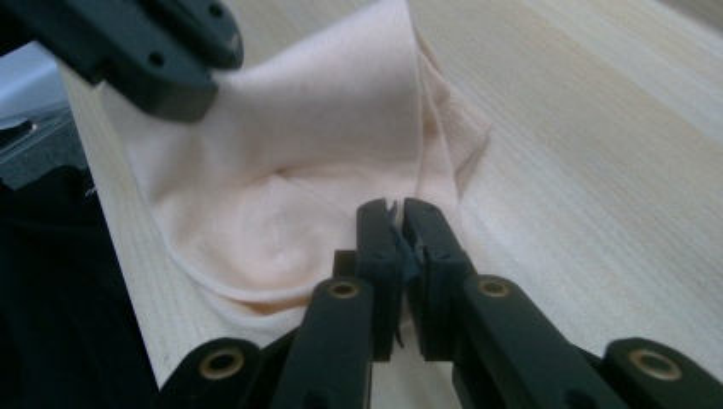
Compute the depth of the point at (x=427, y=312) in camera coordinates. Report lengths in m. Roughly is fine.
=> Close to 0.07m.
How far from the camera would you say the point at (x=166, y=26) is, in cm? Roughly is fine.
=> The depth is 8cm.
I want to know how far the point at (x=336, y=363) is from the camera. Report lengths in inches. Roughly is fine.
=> Maybe 2in.
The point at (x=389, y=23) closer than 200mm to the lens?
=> yes
